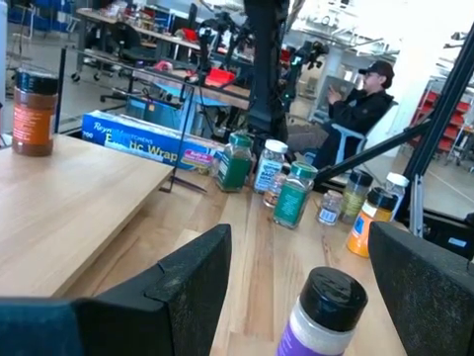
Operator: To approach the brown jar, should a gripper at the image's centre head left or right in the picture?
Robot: left
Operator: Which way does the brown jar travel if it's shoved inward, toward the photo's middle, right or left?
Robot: right
